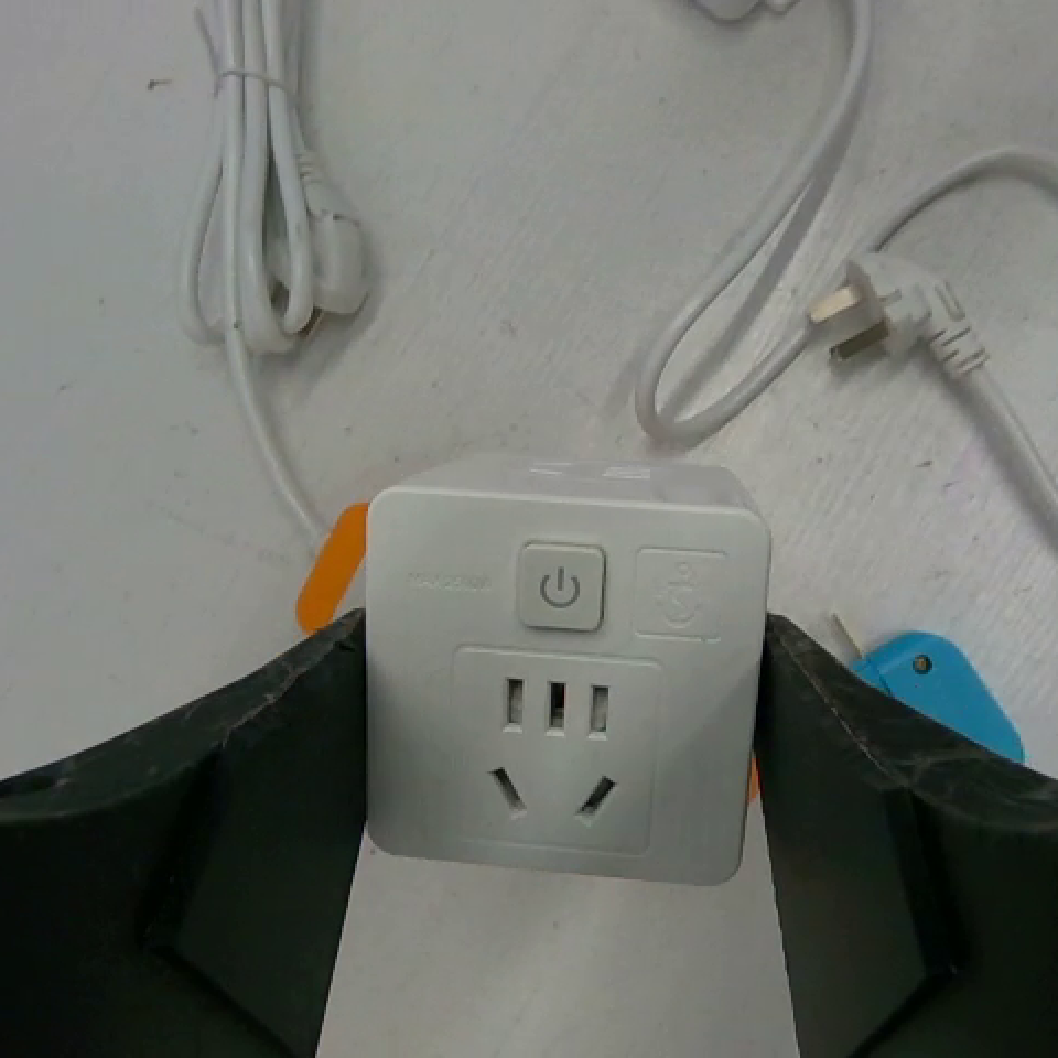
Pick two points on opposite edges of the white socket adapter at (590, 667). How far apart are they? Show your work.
Actual size ≈ 5.8 cm
Edge pixels: (368, 656), (758, 677)
Size in pixels = sqrt((758 - 368)^2 + (677 - 656)^2) = 391 px
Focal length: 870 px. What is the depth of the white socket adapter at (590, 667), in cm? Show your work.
Distance from the camera = focal length * actual size / size in pixels = 870 * 5.8 / 391 = 12.9 cm
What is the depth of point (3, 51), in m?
0.35
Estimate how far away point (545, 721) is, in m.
0.13
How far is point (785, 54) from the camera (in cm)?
30.3
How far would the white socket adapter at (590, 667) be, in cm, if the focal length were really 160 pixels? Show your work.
Distance from the camera = focal length * actual size / size in pixels = 160 * 5.8 / 391 = 2.4 cm
